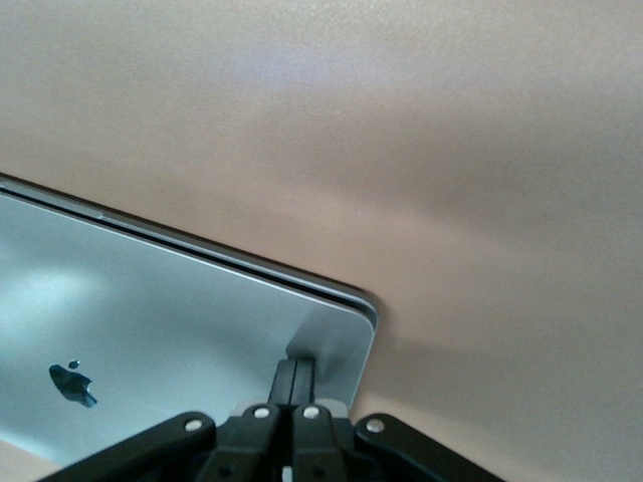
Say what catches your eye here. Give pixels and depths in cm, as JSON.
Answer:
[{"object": "lid", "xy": [152, 321], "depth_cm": 18.2}]

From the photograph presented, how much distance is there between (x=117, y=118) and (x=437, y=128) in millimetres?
123

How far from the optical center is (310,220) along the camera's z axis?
0.150m

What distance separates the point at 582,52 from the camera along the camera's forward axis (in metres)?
0.108

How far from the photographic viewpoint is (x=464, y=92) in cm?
11.9

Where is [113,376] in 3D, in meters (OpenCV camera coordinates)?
(-0.113, 0.072, 0.207)

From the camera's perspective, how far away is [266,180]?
147 mm

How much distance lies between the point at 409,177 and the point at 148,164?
10.4cm

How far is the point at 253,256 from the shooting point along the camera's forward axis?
16.2 cm

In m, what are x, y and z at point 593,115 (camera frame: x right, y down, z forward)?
(0.079, -0.037, 0.113)

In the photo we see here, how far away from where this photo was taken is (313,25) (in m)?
0.122

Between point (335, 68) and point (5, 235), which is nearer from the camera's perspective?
point (335, 68)

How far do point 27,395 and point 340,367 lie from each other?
20.7 centimetres

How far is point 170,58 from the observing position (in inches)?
5.45

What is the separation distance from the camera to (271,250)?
0.159 m

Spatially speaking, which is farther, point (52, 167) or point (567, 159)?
point (52, 167)

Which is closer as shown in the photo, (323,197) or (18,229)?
(323,197)
